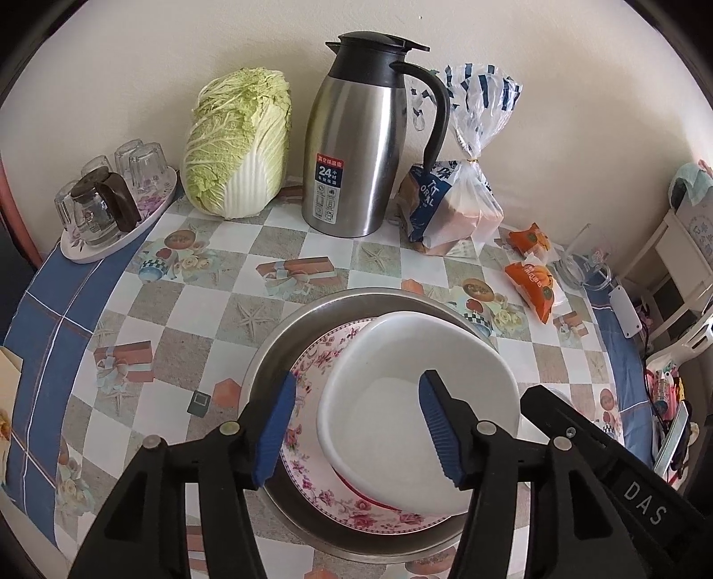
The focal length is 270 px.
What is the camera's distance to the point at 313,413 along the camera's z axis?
20.6 cm

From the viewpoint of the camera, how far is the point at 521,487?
0.21 m

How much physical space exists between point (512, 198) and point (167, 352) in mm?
596

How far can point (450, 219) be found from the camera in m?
0.30

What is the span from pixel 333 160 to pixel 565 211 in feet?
1.61

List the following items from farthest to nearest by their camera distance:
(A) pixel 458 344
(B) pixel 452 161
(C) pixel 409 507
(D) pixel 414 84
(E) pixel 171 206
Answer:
(E) pixel 171 206, (B) pixel 452 161, (D) pixel 414 84, (A) pixel 458 344, (C) pixel 409 507

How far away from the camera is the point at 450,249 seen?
14.33 inches

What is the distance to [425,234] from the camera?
1.089ft

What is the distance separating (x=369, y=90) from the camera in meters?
0.22

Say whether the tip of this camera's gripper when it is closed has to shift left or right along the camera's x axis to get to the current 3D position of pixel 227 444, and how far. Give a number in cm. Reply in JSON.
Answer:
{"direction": "left", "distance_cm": 3.7}

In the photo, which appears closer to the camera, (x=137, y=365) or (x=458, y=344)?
(x=458, y=344)

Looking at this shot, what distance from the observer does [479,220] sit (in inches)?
11.92

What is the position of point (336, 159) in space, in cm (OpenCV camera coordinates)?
(-2.2, -16.6, 27.9)

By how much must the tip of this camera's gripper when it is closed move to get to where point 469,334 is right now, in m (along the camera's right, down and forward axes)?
(0.071, -0.017, 0.027)

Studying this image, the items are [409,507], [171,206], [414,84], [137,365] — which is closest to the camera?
[409,507]

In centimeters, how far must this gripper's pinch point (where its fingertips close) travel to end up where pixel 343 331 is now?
10.0

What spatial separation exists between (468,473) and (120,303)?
0.38 metres

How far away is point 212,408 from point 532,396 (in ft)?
0.83

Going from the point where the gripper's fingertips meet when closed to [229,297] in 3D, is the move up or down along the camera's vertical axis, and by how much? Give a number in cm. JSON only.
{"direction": "up", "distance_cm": 4.5}

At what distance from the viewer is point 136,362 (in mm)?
222

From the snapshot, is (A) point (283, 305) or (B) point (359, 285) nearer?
(A) point (283, 305)

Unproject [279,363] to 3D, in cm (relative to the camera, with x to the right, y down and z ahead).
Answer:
(-6.0, 4.5, 20.7)

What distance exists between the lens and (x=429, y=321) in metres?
0.16

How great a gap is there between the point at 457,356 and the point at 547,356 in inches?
10.08

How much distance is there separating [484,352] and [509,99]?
0.920ft

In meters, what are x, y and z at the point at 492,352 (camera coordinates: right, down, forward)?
(0.084, 0.029, 0.152)

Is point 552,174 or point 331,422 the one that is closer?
point 331,422
